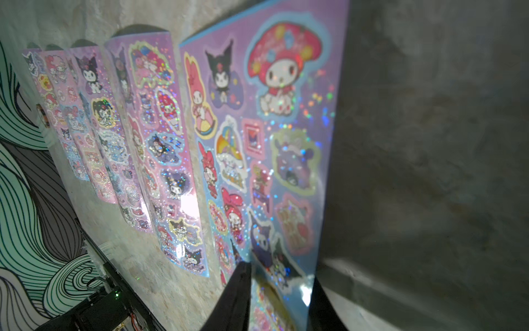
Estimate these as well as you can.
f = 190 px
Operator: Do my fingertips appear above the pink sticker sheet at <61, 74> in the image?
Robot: no
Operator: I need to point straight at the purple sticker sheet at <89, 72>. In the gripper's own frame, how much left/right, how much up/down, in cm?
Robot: left by 14.0, then up by 8.2
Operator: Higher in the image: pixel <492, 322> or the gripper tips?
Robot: the gripper tips
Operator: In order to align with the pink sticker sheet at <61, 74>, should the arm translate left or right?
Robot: left
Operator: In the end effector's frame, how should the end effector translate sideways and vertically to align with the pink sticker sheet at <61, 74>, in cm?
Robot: left by 19.8, then up by 8.0
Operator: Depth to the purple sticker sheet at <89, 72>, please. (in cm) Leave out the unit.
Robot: 14.2
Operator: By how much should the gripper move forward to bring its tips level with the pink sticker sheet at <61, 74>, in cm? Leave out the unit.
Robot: 12.7
